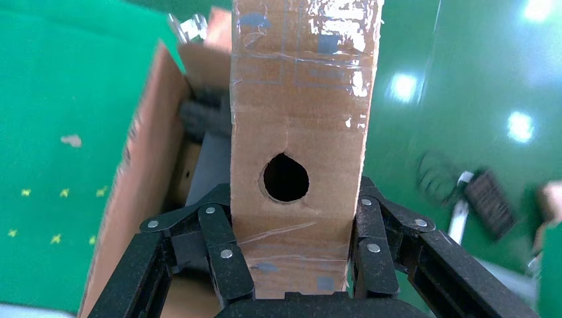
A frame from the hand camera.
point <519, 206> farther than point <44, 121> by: 0.132 m
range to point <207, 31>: 0.510 m
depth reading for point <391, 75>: 0.572 m
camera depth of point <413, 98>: 0.582 m
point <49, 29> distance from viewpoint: 0.477 m
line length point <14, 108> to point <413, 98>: 0.723 m
